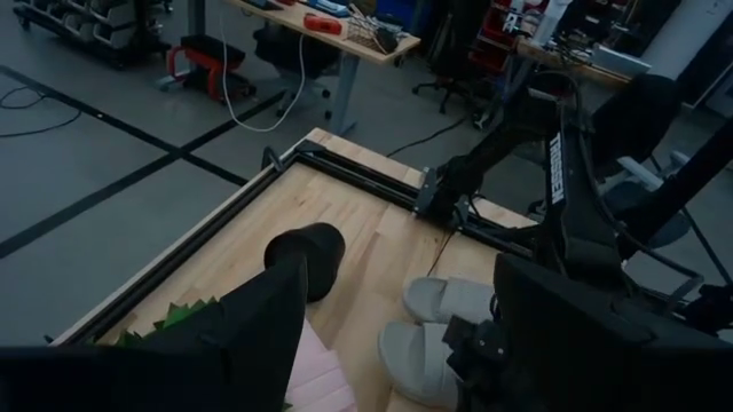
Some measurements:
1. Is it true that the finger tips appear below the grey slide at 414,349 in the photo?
no
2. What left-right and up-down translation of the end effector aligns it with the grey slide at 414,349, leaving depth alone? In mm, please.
right 49, down 295
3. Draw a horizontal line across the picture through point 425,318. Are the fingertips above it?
yes
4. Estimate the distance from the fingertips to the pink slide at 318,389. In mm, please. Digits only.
407
